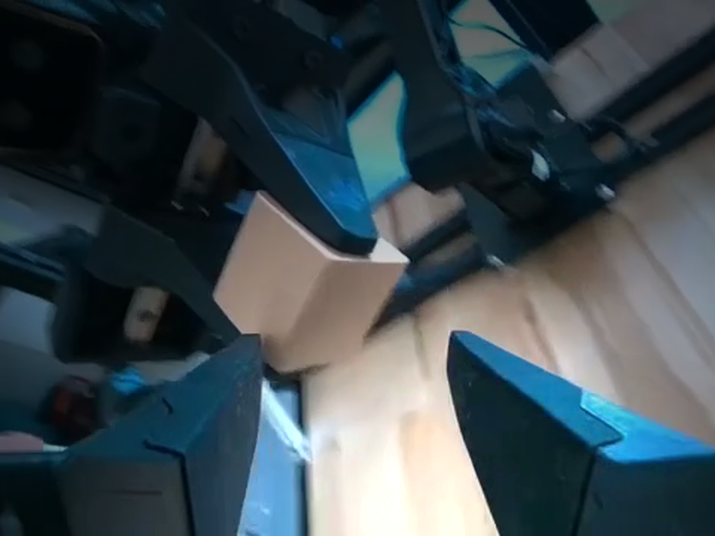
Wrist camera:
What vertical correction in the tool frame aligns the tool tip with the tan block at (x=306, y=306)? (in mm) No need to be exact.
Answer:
Up: 12 millimeters.
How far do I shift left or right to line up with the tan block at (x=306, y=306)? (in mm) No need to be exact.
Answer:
Left: 12 millimeters.
